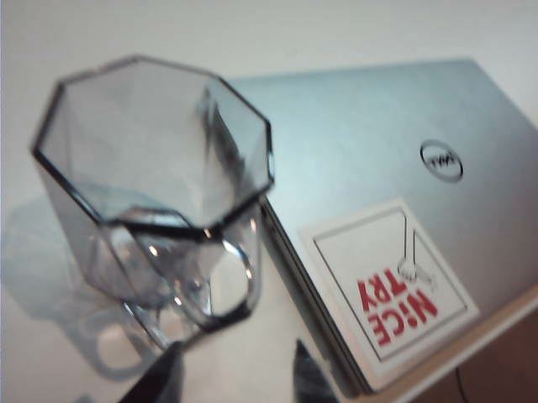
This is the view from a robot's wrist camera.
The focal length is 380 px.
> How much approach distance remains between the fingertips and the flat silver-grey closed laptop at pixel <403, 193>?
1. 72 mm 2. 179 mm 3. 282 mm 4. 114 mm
2. 179 mm
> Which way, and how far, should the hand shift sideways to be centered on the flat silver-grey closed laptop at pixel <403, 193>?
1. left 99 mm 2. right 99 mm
2. right 99 mm
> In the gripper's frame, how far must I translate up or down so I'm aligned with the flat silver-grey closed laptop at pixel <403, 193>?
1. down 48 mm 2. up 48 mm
1. down 48 mm
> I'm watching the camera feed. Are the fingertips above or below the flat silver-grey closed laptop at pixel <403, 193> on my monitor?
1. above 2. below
2. below
